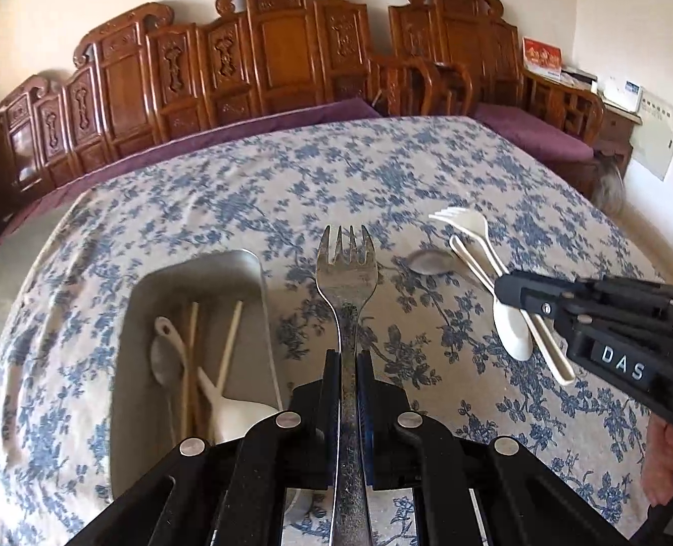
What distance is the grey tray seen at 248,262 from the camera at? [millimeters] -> 254
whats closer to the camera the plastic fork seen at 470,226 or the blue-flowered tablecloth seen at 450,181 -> plastic fork
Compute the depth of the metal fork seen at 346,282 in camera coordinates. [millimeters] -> 157
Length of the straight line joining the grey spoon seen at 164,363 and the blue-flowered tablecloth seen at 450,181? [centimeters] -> 42.7
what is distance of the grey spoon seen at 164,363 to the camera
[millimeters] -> 232
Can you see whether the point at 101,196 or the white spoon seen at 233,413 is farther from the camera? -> point at 101,196
